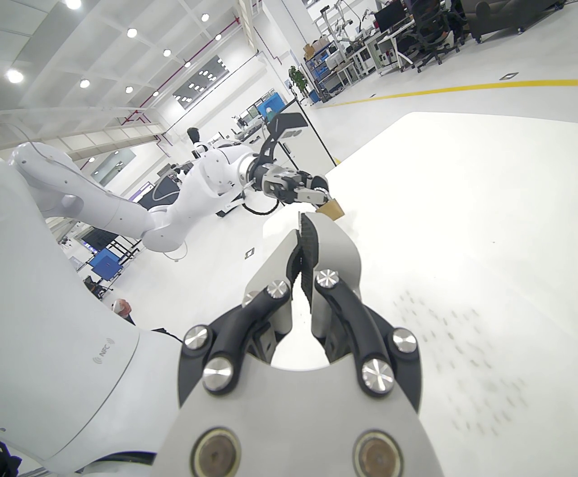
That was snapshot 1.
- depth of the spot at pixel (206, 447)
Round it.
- Relative to the camera, the spot at pixel (206, 447) sits at a depth of 0.05m.
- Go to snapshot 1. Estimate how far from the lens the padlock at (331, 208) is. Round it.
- The padlock at (331, 208) sits 0.37m from the camera.
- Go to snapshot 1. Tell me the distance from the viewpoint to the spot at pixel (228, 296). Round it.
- The depth of the spot at pixel (228, 296) is 2.09m.
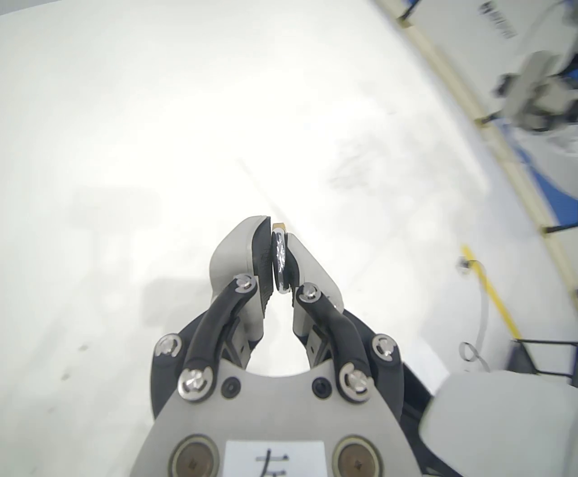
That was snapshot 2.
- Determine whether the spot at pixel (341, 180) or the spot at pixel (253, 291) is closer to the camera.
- Of the spot at pixel (341, 180) and the spot at pixel (253, 291), the lower depth value goes to the spot at pixel (253, 291).
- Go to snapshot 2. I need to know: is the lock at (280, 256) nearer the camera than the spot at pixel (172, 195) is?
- Yes
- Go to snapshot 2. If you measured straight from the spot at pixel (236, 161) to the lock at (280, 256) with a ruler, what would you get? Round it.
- The distance separating the spot at pixel (236, 161) and the lock at (280, 256) is roughly 0.17m.
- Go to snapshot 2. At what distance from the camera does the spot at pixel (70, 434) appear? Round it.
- Relative to the camera, the spot at pixel (70, 434) sits at a depth of 0.14m.
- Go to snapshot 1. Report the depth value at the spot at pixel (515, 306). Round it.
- The photo places the spot at pixel (515, 306) at a depth of 0.19m.
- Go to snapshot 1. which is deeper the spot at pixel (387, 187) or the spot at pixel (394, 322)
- Ranking the spot at pixel (387, 187) and the spot at pixel (394, 322) by depth, the farther comes out as the spot at pixel (387, 187).
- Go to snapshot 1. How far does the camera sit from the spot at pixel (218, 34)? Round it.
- The distance from the camera to the spot at pixel (218, 34) is 5.82m.
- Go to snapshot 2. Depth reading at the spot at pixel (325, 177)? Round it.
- The distance from the camera to the spot at pixel (325, 177) is 0.29m.
